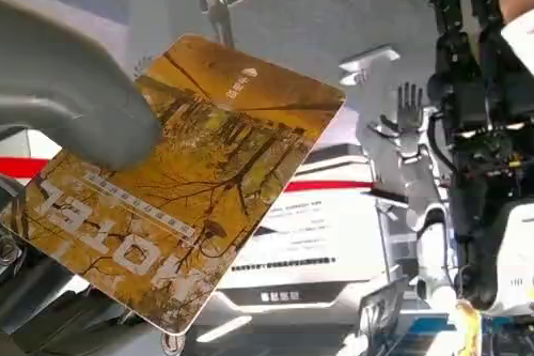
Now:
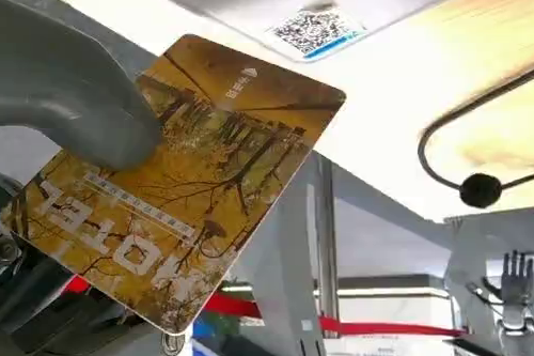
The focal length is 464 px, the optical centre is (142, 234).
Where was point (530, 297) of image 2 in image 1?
[421, 125]
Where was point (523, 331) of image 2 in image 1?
[418, 157]
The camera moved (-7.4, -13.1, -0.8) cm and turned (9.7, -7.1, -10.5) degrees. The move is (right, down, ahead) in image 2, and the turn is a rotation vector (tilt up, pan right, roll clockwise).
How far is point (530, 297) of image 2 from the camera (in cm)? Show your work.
In image 1: (421, 125)
Lens distortion: too large to triangulate
Depth ≈ 156.0 cm
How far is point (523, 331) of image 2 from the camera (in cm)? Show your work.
In image 1: (418, 157)
Lens distortion: too large to triangulate
Depth ≈ 153.2 cm
